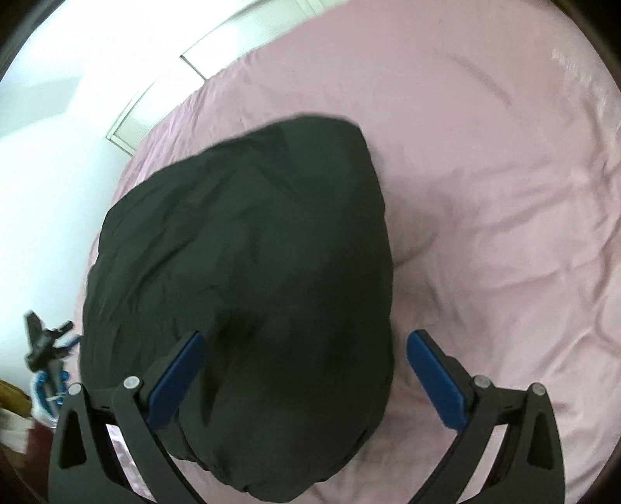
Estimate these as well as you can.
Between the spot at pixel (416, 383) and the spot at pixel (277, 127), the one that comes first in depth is the spot at pixel (416, 383).
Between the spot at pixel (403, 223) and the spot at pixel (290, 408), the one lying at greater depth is the spot at pixel (403, 223).
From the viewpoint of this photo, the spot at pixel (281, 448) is 3.7 in away.
